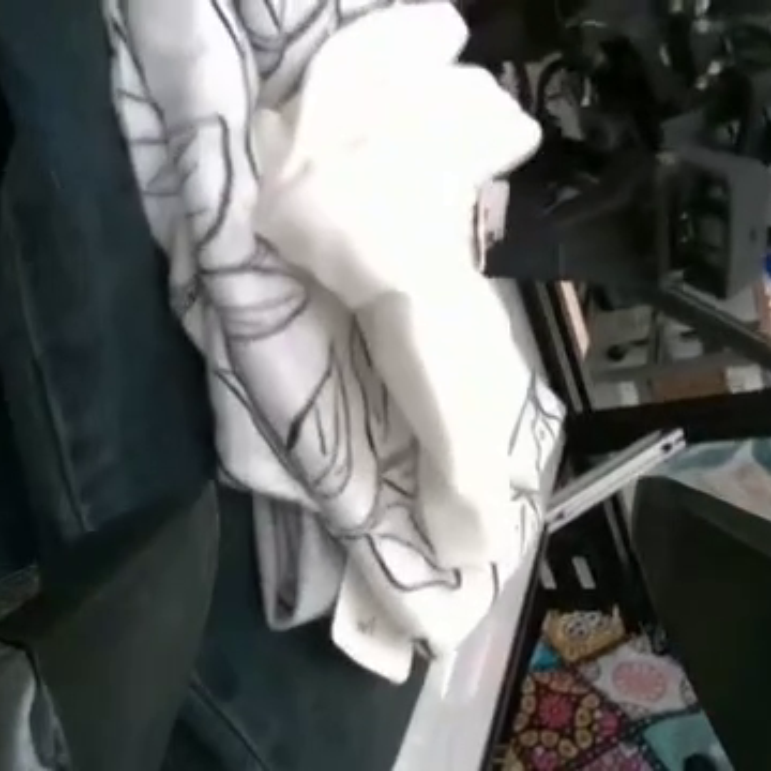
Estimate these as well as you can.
To center the gripper on the white leaf-patterned cloth at 320,448, go left or right? left
Estimate the distance between the camera and the white leaf-patterned cloth at 320,448. ~18.1 cm
